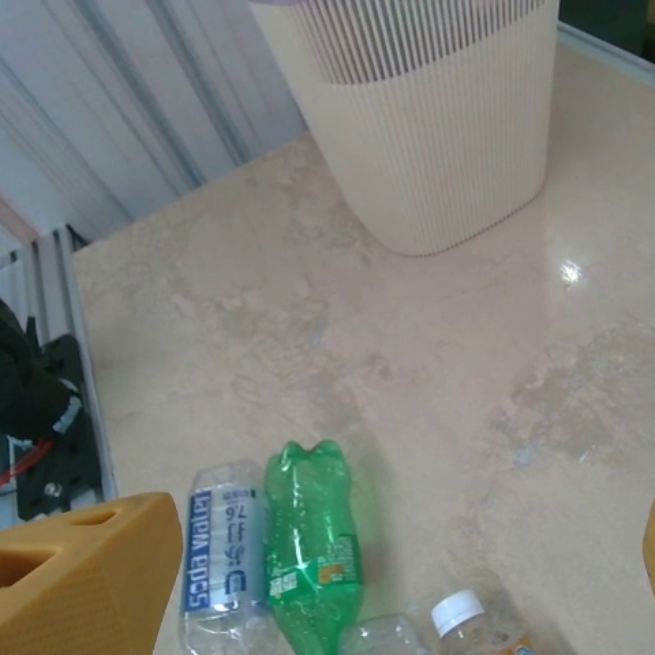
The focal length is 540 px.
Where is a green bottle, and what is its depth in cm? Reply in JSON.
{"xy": [315, 569], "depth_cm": 33.5}
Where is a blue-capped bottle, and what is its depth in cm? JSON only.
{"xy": [224, 601], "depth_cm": 33.4}
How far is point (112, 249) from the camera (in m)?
0.671
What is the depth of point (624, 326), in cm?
45.3
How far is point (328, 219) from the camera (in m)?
0.617
